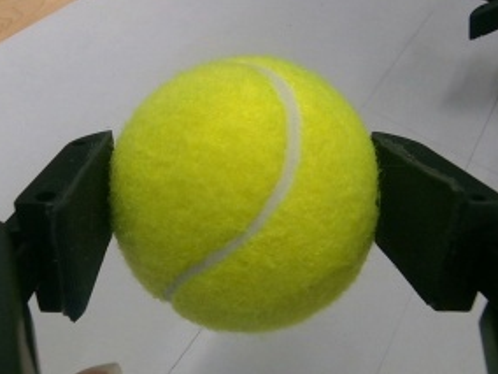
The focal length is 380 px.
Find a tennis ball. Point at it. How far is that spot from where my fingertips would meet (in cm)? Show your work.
Where the fingertips would meet: pixel (232, 175), depth ≈ 10.8 cm
Tennis ball: pixel (244, 174), depth ≈ 8.1 cm
Forward = object depth - fingertip depth = 8.1 - 10.8 = -2.7 cm
Right of the fingertips ≈ 0.1 cm
Down from the fingertips ≈ 0.1 cm
Total distance = √(forward² + right² + down²) = √((-2.7)² + 0.1² + 0.1²) = 2.7 cm
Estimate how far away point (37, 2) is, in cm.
42.3
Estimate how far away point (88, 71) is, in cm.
32.9
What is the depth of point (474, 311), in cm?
23.2
